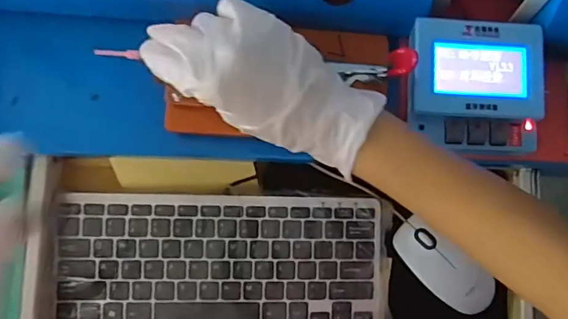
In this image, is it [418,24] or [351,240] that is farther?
[351,240]

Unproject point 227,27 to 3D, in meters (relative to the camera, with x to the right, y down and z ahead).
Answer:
(-0.031, -0.079, 0.311)

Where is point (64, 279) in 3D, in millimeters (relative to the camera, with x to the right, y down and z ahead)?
(-182, 104, 463)

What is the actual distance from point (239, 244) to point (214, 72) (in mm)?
198

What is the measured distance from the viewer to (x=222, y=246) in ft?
1.47

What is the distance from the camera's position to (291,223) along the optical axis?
0.44m

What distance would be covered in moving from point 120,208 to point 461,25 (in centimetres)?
32.5

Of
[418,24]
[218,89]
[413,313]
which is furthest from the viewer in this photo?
[413,313]

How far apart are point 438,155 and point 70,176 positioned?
1.122 feet

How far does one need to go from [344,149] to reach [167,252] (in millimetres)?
222

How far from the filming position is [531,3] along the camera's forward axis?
34.0 cm

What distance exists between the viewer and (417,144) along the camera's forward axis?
304 millimetres

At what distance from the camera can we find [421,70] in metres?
0.35

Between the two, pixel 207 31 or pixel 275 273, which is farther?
pixel 275 273

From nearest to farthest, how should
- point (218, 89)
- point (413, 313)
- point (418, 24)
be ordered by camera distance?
point (218, 89) < point (418, 24) < point (413, 313)

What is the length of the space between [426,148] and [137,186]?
0.27m

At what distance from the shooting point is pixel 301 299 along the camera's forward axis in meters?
0.44

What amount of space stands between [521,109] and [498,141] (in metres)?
0.03

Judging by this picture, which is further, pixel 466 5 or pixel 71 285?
pixel 71 285

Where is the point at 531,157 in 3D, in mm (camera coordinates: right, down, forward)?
(203, -3, 369)

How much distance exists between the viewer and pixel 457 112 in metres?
0.34

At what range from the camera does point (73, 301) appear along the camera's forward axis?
461 mm

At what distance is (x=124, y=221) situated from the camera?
461 mm
